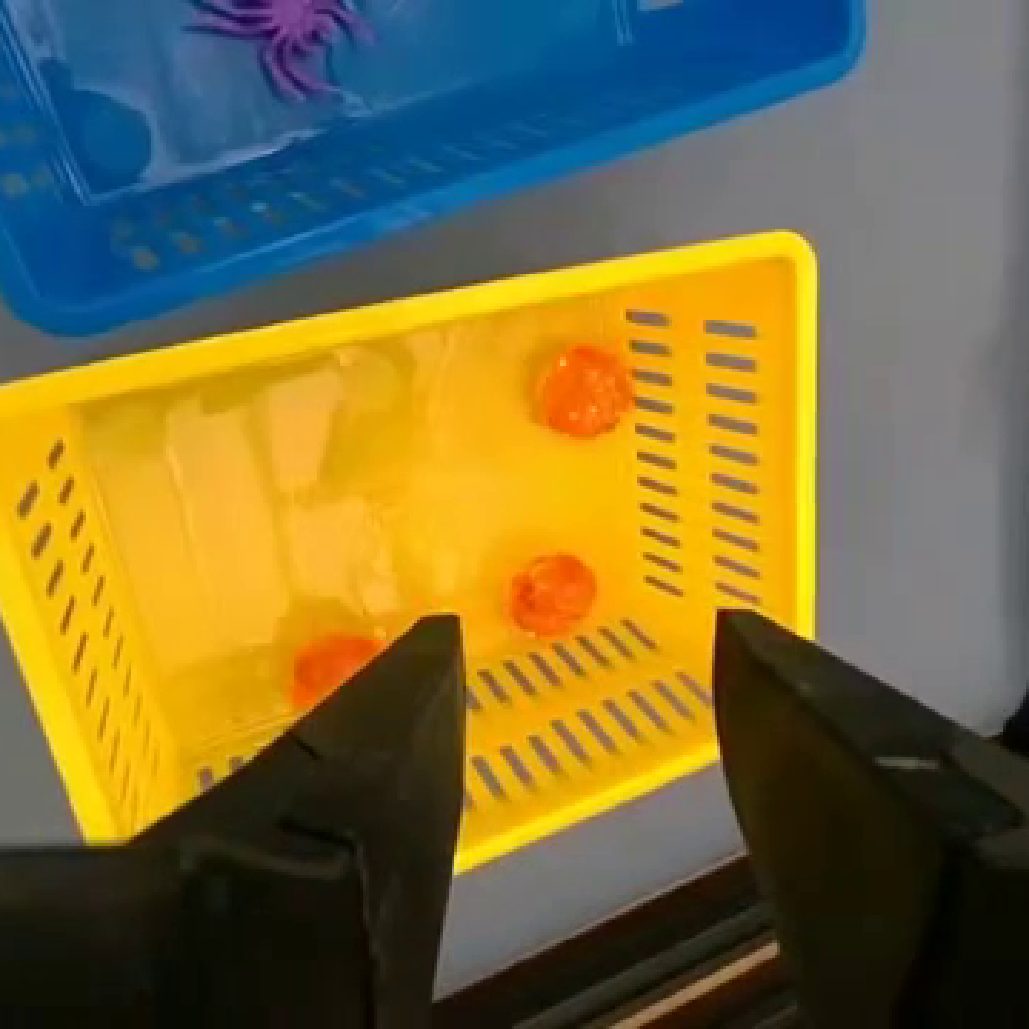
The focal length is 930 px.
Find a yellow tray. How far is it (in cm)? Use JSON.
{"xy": [261, 487], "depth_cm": 20.2}
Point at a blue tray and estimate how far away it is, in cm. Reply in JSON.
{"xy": [161, 184], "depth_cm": 17.5}
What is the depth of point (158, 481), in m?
0.19
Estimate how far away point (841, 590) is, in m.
0.29
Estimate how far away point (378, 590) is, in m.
0.22
